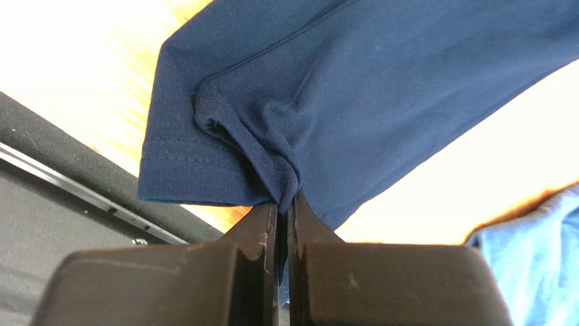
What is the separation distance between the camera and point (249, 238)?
8.4 centimetres

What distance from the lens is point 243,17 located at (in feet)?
0.41

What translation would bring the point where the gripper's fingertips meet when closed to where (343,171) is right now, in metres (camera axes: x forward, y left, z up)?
(0.036, -0.037, 0.011)

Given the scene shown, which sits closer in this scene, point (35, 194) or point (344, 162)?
point (35, 194)

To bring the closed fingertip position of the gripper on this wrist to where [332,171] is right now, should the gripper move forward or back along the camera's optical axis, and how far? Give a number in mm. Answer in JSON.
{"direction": "forward", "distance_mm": 32}

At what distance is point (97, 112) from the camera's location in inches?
4.77

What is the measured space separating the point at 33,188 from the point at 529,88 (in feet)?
1.10

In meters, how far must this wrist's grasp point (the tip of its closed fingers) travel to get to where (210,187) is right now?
0.04

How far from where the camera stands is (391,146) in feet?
0.63

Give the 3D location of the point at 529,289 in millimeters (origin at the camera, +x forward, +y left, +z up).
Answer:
(311, -263, -137)

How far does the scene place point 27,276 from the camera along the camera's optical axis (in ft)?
0.45

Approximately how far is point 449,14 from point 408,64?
0.04 metres

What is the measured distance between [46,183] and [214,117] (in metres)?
0.08

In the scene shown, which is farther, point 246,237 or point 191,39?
point 191,39

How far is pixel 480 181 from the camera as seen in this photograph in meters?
0.27

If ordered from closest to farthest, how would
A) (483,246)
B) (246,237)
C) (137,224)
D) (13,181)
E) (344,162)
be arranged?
(246,237) < (13,181) < (137,224) < (344,162) < (483,246)

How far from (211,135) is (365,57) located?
3.72 inches

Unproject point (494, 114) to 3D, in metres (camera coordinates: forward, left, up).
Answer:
(0.233, -0.169, 0.039)

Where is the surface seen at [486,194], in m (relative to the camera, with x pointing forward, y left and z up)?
(0.286, -0.198, -0.032)

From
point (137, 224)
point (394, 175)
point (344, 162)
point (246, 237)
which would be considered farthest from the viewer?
point (394, 175)

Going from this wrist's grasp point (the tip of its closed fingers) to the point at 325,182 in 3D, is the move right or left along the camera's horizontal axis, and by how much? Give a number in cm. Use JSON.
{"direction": "right", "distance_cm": 2.6}

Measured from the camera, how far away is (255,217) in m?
0.10

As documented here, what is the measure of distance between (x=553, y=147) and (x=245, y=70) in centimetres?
33.9

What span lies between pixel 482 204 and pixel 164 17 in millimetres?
320

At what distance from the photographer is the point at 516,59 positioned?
0.640 ft

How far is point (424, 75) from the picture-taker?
6.94 inches
